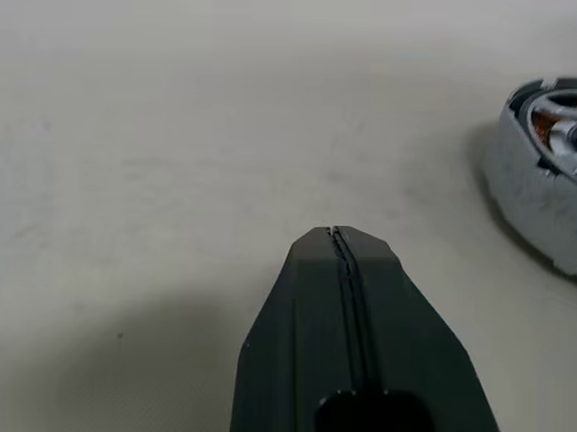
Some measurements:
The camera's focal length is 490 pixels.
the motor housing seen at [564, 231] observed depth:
5.3 inches
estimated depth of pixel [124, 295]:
4.6 inches
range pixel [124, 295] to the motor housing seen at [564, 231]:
4.7 inches
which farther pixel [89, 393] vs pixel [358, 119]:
pixel [358, 119]
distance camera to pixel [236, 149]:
6.4 inches
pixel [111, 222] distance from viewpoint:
5.3 inches
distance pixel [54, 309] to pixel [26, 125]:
3.0 inches
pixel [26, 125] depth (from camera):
6.3 inches
